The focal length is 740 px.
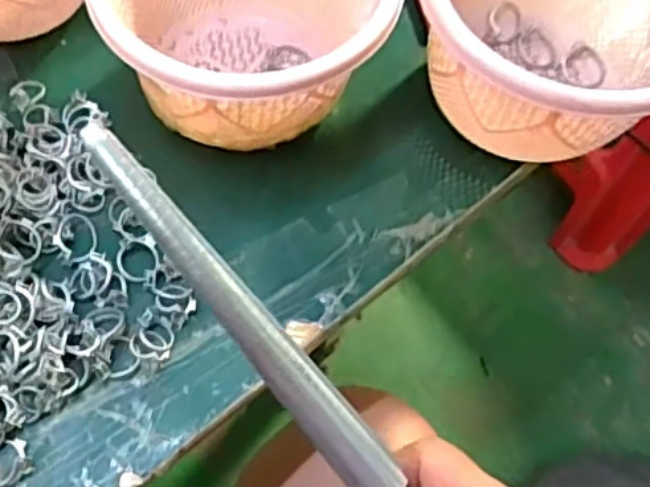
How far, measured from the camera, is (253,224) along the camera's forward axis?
403mm

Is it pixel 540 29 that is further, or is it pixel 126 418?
pixel 540 29

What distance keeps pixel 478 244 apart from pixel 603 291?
200 millimetres

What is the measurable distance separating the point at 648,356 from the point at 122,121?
38.90 inches

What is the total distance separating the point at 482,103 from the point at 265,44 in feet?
0.459

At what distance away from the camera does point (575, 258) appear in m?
1.251

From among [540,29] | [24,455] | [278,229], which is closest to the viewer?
[24,455]

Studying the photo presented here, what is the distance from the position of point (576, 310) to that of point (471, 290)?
0.159 m

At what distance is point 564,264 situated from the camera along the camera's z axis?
1.229 m

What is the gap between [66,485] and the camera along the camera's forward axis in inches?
12.69

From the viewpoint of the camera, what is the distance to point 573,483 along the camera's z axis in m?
1.083

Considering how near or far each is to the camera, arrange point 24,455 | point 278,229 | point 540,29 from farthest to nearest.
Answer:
point 540,29
point 278,229
point 24,455

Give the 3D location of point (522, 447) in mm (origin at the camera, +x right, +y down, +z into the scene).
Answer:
(285, 304, 1111)

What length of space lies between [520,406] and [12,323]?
0.938m

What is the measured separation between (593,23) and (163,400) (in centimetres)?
32.2

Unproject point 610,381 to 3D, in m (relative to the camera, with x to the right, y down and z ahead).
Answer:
(0.419, 0.212, 1.158)

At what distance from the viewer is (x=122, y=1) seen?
38.8 centimetres

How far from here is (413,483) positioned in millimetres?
305

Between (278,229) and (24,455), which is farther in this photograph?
(278,229)

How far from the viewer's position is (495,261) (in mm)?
1216

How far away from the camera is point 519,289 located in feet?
3.968

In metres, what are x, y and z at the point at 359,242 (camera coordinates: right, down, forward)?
(0.016, 0.001, 0.401)
